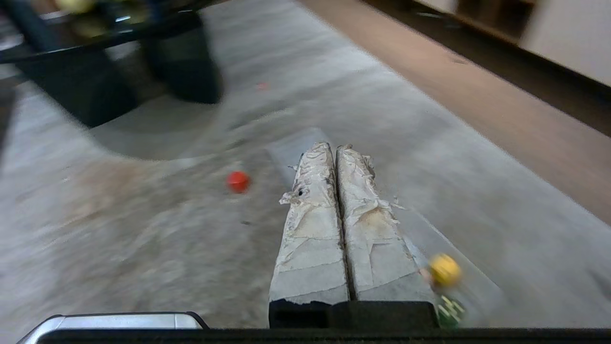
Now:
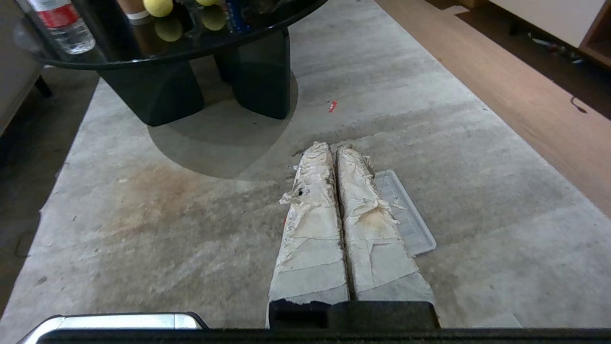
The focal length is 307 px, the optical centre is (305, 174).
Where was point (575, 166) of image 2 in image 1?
[458, 102]
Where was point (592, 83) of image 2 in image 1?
[466, 41]
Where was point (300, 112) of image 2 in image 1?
[231, 95]
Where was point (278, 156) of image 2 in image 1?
[216, 134]
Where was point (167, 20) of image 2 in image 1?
[86, 19]
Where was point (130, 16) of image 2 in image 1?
[49, 15]
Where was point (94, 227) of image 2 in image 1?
[44, 224]
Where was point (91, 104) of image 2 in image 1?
[20, 117]
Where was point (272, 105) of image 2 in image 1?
[205, 93]
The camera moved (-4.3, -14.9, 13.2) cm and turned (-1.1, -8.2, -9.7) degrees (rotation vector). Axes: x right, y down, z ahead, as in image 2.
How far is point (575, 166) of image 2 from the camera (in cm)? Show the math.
In image 1: (458, 102)
Lens distortion: too large to triangulate
Depth: about 88.2 cm
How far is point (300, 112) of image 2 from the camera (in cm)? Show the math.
In image 1: (231, 95)
Lens distortion: small
With the camera's turn undone = (231, 95) rotated by (1.1, 8.2, 9.7) degrees = (290, 83)
Shift in y = 83 - 112 = -29 px
Pixels from centre = 83 - 174 = -91 px
Depth = (focal length * move down - pixels from centre * move ahead) / shift = (307 * (-14.9) - (-91) * 13.2) / (-29) = (-4574.3 - (-1201.2)) / (-29) = -3373.1 / (-29) = 116.3 cm
